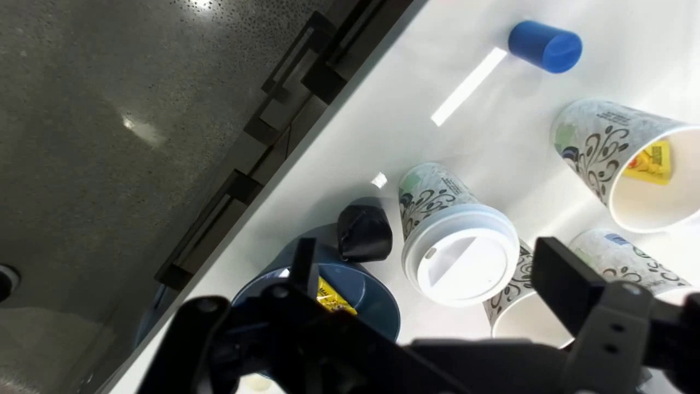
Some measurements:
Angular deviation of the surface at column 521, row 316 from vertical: 78 deg
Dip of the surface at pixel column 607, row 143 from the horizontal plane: 83 deg
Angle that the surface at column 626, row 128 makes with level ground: 83 deg
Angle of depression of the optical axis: 59 deg
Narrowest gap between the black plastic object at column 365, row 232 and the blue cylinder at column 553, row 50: 17 centimetres
